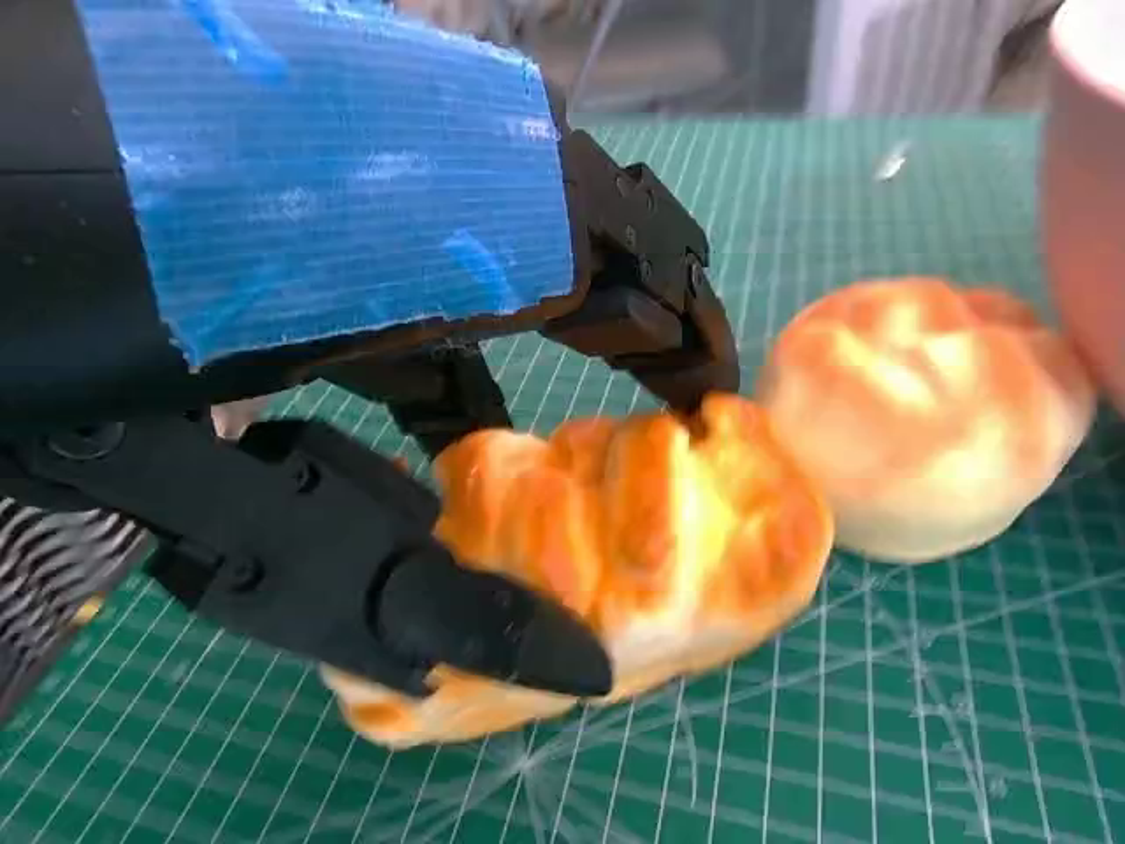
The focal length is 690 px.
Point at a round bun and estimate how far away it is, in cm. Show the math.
Location: (923, 414)
Endpoints: (862, 281), (1002, 529)
Size in the image = sqrt((1002 - 862)^2 + (529 - 281)^2) = 285 px
Physical size: about 6.4 cm
Distance = focal length * physical size / size in the image = 690 * 6.4 / 285 = 15.5 cm
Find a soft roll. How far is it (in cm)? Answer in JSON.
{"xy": [607, 554], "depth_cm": 12.7}
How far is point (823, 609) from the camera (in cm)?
15.7
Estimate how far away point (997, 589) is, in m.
0.15
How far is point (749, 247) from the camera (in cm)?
27.1
